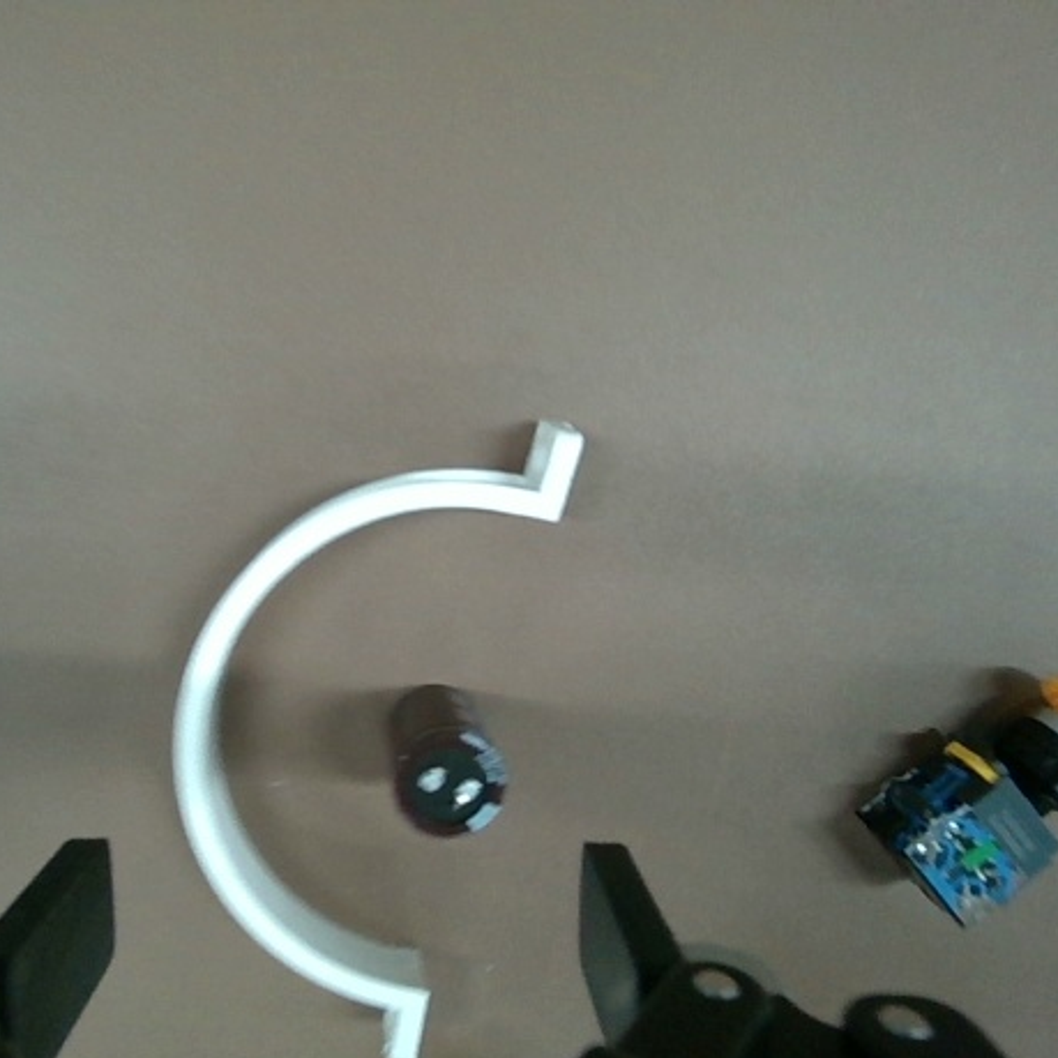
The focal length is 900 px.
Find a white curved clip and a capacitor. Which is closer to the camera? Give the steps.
White curved clip: pixel (360, 969), depth ≈ 26.7 cm
Capacitor: pixel (448, 761), depth ≈ 22.9 cm
Compare the depths: 22.9 < 26.7
Answer: capacitor
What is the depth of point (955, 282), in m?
0.264
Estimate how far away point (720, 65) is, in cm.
25.2
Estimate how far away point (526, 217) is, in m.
0.255
